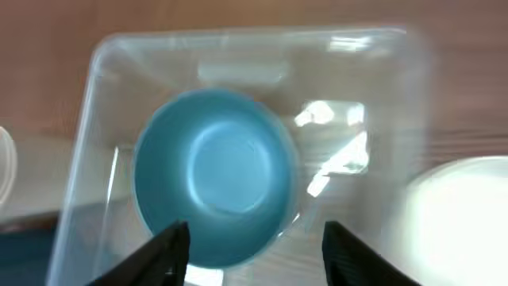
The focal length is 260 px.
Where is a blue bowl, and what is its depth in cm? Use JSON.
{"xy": [214, 175], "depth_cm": 29.5}
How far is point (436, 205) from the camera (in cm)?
25.3
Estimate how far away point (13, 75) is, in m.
0.479
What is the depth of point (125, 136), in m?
0.272
